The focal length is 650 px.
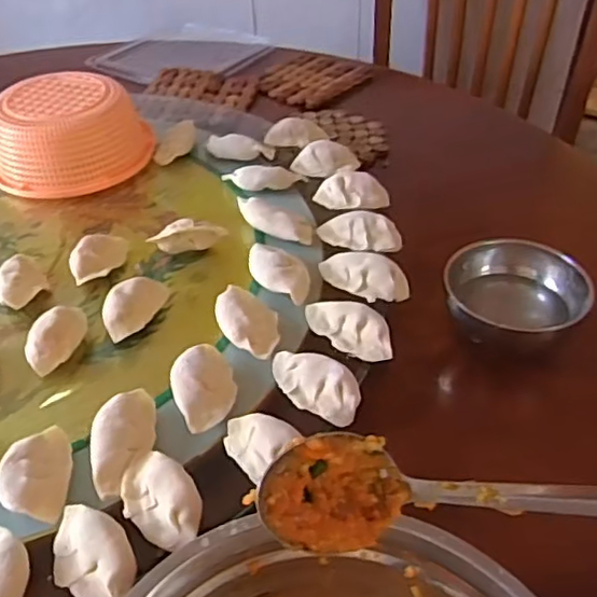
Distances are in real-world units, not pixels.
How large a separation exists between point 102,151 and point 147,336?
23.8 centimetres

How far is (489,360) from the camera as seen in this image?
520mm

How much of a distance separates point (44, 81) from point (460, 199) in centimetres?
51.9

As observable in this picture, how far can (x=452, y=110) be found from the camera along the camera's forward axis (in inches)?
43.05

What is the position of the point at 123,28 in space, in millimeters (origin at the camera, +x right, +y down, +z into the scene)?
(-342, -520, 1327)

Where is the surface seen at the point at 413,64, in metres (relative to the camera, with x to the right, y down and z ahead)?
(0.211, -0.429, 1.276)

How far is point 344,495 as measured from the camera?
0.214 metres

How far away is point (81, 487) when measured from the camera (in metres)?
0.386

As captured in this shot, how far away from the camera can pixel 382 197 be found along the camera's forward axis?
0.621m

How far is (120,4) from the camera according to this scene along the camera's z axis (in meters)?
1.303

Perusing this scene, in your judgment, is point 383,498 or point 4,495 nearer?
point 383,498

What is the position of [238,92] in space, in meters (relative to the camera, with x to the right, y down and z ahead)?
(-0.081, -0.274, 0.911)

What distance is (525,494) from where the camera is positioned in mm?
208

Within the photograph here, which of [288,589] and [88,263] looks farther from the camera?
[88,263]

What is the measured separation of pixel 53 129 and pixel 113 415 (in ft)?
1.122

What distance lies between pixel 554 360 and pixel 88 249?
39.0cm

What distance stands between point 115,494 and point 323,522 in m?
0.217

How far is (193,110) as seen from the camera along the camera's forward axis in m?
0.856

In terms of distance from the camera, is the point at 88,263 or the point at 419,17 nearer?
the point at 88,263

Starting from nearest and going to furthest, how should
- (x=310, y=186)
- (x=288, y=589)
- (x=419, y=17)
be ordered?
1. (x=288, y=589)
2. (x=310, y=186)
3. (x=419, y=17)

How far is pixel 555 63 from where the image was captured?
4.214ft

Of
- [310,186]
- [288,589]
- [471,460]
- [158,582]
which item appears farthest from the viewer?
[310,186]

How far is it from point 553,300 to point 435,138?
55.6cm
